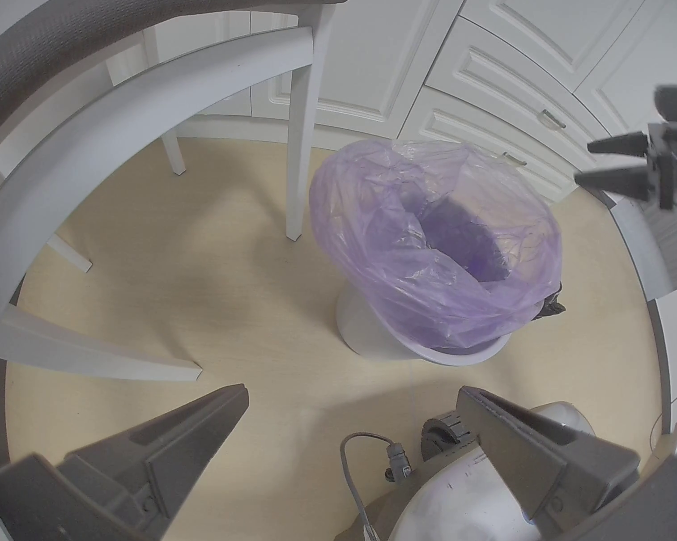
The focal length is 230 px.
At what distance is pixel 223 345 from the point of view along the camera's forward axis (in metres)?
0.38

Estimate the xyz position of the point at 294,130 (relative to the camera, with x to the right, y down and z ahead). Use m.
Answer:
(-0.057, -0.178, 0.268)

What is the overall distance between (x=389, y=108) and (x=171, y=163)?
56.9 cm

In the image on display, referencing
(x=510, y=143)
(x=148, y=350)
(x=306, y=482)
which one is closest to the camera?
(x=306, y=482)

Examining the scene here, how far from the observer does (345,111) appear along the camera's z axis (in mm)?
527

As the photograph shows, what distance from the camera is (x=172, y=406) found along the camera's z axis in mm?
315

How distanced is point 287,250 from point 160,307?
0.917 ft

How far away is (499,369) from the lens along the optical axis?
46.0 centimetres

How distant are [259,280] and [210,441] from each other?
1.314ft

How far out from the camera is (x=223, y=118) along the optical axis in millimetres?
532

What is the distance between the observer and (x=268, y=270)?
1.497 feet

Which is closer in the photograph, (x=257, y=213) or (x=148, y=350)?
(x=148, y=350)

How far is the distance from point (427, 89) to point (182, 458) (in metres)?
0.68

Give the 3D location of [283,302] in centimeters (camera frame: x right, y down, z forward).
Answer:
(-10.6, 6.0, 43.5)

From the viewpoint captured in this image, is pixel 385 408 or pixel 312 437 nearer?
pixel 312 437

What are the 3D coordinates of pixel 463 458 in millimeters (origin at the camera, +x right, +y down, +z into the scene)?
(129, 197, 178)

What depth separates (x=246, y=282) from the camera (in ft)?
1.43

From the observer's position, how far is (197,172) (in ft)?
1.73

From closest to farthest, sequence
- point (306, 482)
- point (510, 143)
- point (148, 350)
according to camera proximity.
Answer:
point (306, 482)
point (148, 350)
point (510, 143)

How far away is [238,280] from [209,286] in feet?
0.19

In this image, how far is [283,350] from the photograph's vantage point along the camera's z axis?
0.40m

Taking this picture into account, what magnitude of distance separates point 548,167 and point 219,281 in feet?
3.44
